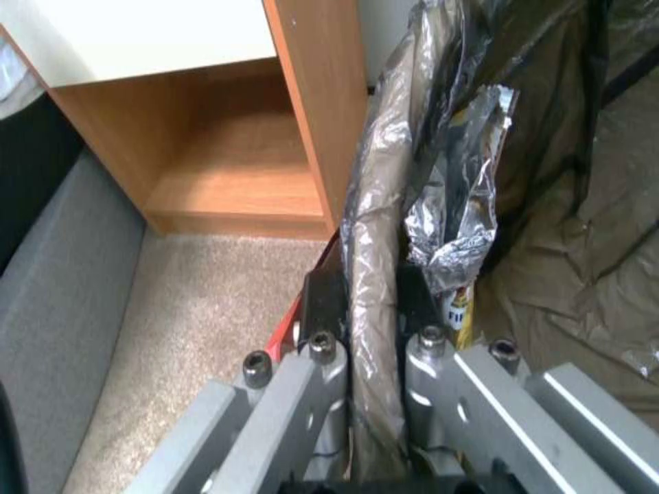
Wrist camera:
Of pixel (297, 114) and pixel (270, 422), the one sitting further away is pixel (297, 114).
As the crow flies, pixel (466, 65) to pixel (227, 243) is 53.9 cm.
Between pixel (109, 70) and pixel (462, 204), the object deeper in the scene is pixel (109, 70).
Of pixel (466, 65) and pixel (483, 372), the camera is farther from pixel (466, 65).
